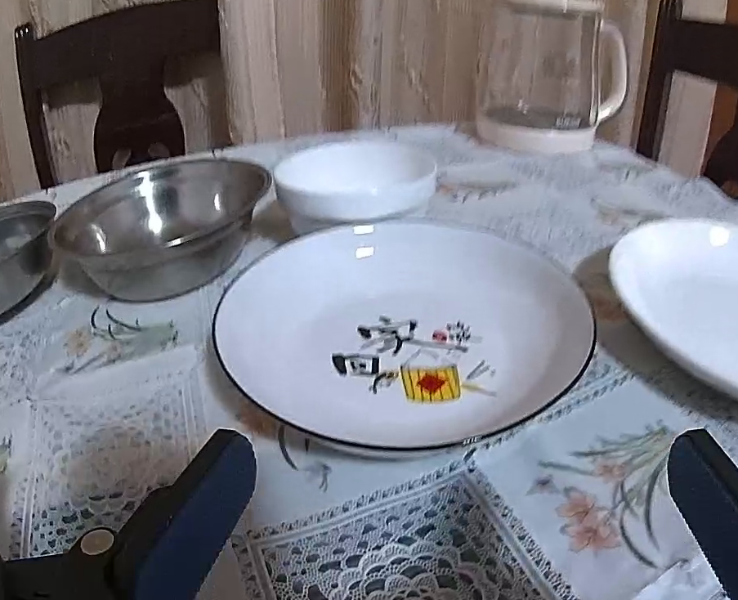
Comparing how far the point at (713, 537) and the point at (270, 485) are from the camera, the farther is the point at (270, 485).
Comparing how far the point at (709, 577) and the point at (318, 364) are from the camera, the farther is the point at (318, 364).
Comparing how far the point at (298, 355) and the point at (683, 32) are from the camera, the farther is the point at (683, 32).
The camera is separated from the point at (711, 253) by 30.2 cm.
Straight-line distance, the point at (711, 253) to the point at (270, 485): 32.6 cm.
